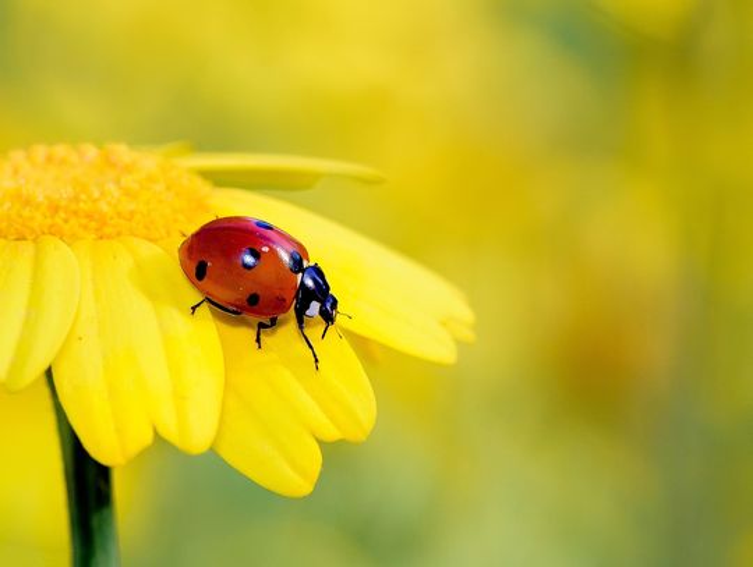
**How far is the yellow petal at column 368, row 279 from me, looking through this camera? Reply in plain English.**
Approximately 98 millimeters.

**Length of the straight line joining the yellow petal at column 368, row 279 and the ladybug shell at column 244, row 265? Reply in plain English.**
They're about 8 millimeters apart.

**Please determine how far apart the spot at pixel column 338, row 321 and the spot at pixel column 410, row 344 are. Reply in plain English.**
About 3 millimeters.

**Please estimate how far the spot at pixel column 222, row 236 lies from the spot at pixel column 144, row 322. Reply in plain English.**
Approximately 6 millimeters.

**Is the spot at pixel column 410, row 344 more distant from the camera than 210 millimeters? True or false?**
False.

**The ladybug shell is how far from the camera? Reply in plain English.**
Approximately 92 millimeters.

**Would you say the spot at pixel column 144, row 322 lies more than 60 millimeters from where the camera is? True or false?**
True.

